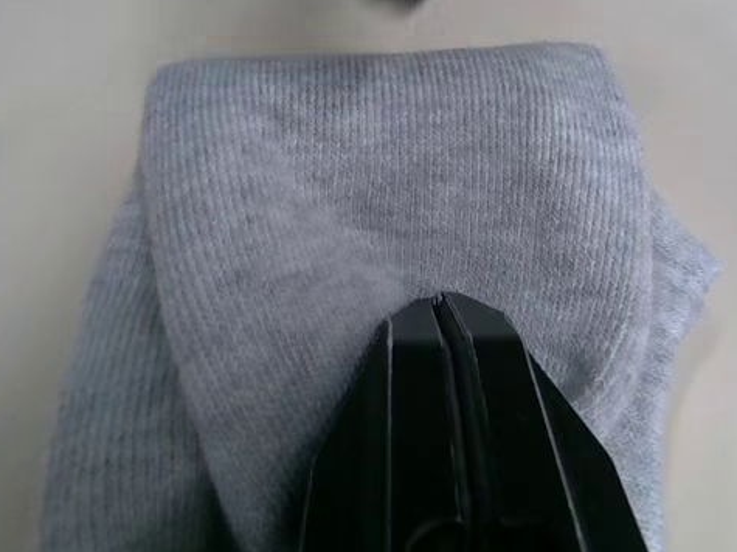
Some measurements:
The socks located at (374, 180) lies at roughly 10.3 cm from the camera.
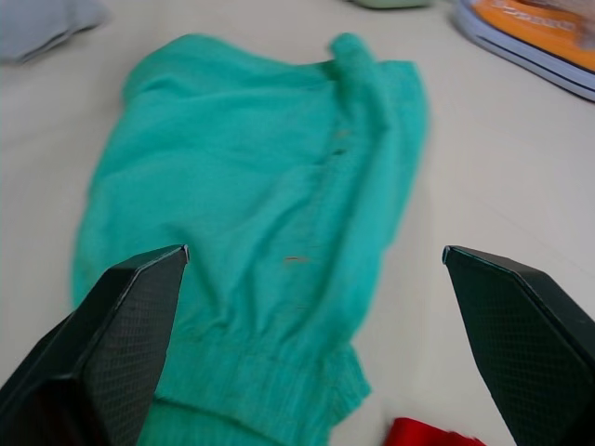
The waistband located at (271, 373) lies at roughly 15.0 cm from the camera.
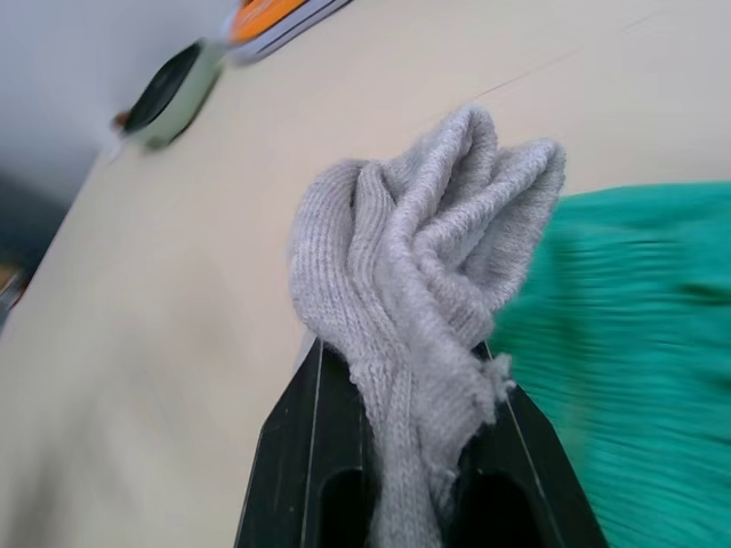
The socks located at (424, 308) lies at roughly 6.5 cm from the camera.
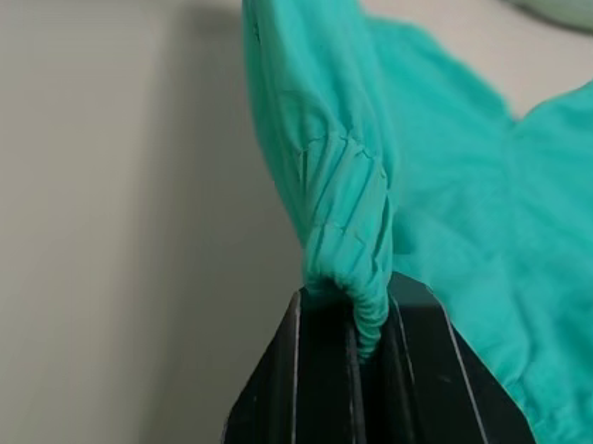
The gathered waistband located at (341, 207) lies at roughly 8.2 cm from the camera.
